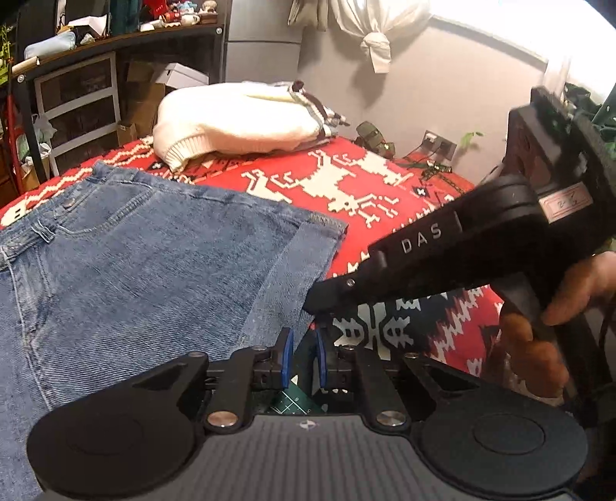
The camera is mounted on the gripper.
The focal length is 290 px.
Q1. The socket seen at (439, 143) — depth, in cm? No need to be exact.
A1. ~117 cm

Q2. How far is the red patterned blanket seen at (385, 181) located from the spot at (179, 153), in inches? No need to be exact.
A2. ~11 in

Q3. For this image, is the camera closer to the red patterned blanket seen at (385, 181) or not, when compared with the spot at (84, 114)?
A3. Yes

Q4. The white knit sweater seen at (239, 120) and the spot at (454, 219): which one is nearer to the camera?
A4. The spot at (454, 219)

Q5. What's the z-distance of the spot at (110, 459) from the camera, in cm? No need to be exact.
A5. ~4 cm

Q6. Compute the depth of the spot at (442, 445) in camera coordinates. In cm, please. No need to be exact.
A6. ~5 cm

